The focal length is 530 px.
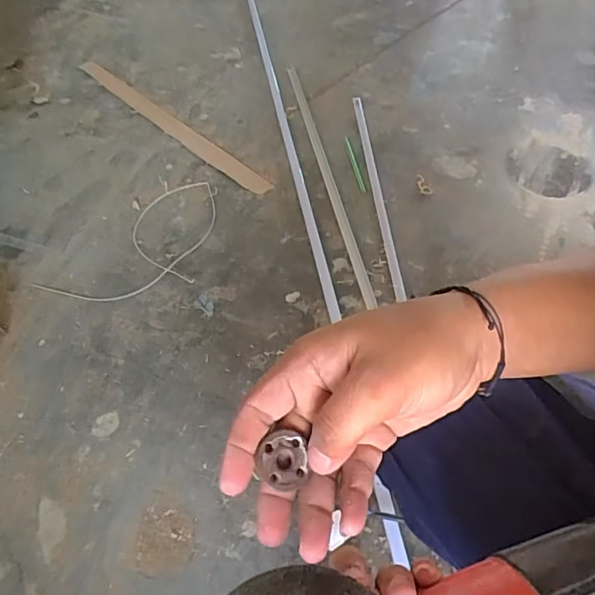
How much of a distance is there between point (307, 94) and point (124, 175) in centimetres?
46.7

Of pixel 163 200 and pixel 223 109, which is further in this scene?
pixel 223 109

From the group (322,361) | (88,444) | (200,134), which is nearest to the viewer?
(322,361)

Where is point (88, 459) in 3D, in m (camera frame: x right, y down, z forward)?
(-0.285, 0.220, 0.717)

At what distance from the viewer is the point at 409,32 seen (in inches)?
54.38

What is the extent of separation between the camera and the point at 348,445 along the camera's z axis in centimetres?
24.2

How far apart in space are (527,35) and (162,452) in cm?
130.7

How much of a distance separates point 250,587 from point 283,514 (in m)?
0.04

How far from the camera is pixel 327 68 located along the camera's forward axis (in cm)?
130.8

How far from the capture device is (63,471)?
27.84 inches

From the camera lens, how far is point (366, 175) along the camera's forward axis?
105.5 centimetres

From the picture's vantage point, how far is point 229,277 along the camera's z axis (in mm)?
899

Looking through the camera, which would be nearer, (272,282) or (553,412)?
(553,412)

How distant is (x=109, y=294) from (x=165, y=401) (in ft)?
0.77

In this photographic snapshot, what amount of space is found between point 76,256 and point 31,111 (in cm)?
49.7

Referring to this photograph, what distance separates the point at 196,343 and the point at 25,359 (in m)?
0.26

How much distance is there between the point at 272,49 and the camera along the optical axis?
1317 millimetres

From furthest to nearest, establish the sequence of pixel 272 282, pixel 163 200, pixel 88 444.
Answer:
pixel 163 200, pixel 272 282, pixel 88 444

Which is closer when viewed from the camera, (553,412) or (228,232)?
(553,412)

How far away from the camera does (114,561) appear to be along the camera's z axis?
0.64 metres

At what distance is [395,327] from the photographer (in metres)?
0.25

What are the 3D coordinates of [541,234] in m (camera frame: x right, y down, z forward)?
(0.435, -0.112, 0.937)

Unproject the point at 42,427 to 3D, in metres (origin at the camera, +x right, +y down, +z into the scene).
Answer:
(-0.361, 0.184, 0.745)
